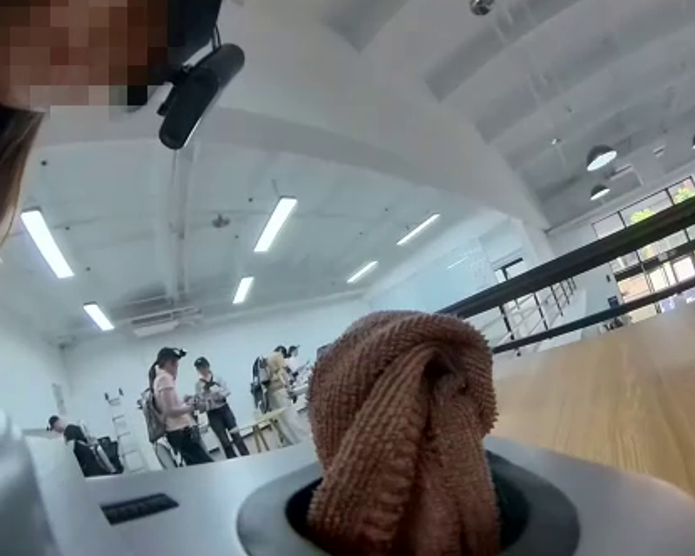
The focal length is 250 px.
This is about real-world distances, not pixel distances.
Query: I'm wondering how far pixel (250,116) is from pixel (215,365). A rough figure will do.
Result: 6.7 m
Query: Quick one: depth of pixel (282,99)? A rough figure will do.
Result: 1.3 m
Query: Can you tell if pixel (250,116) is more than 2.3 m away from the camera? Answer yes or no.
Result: no
